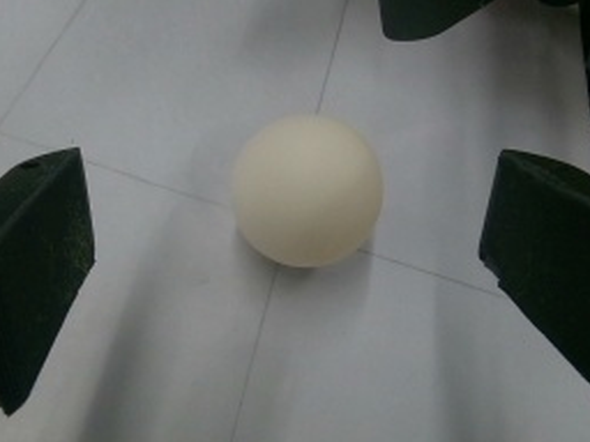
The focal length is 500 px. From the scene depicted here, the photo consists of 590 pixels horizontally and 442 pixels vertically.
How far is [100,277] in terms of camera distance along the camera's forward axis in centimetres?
12.9

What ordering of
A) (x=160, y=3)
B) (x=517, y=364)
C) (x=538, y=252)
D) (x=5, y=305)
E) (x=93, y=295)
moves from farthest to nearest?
(x=160, y=3) → (x=517, y=364) → (x=93, y=295) → (x=538, y=252) → (x=5, y=305)

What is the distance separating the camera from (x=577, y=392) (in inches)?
5.85

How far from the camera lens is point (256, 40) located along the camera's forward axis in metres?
0.189

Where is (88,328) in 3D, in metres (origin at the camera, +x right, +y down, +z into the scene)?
(-0.052, 0.027, 0.122)

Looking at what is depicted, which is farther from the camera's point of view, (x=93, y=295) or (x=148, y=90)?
(x=148, y=90)

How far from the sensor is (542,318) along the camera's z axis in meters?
0.093

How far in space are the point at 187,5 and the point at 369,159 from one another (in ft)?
0.362

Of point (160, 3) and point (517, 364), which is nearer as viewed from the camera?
point (517, 364)

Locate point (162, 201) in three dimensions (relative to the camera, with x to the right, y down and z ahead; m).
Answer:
(-0.039, -0.006, 0.145)

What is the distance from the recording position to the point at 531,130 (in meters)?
0.200

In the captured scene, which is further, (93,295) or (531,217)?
(93,295)

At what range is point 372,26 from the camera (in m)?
0.208

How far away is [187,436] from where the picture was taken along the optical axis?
116mm

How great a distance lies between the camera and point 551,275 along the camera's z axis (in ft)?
0.297

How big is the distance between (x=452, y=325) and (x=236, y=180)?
0.077m

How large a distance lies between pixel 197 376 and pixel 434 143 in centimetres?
11.6

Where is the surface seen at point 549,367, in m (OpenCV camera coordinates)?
(0.073, 0.042, 0.150)

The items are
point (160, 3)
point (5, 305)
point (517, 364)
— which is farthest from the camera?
point (160, 3)

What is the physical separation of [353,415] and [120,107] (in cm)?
11.6

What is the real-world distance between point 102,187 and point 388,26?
0.090 m

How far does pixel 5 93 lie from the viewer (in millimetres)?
149
